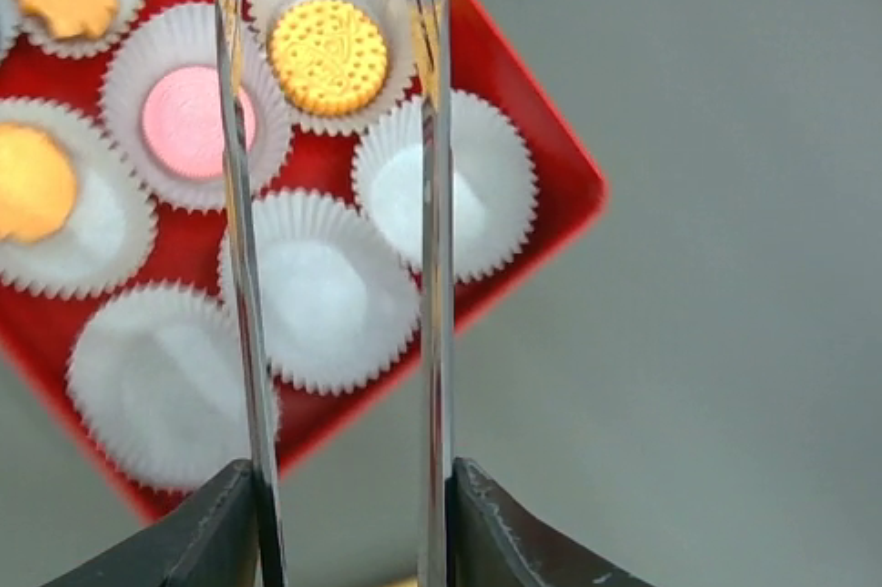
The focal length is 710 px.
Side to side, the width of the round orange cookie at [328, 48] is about 4.7 centimeters.
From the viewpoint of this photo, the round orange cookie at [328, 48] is 28.5 centimeters away.
